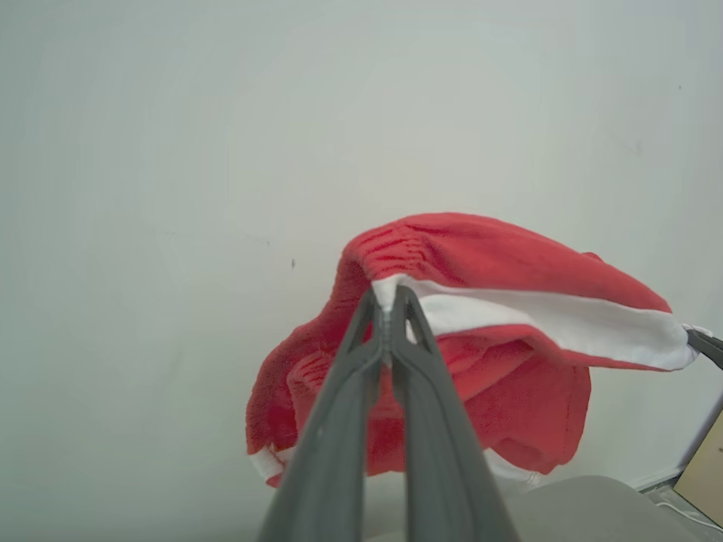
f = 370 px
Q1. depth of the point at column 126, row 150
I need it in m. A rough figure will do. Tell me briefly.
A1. Roughly 0.25 metres from the viewpoint.

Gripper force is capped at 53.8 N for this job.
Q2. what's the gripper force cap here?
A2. The gripper force is capped at 53.8 N.

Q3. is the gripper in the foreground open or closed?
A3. closed, pinching something

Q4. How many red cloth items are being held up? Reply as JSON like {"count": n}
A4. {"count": 1}

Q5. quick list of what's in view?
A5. red and white cloth, gripper jaws, pale surface

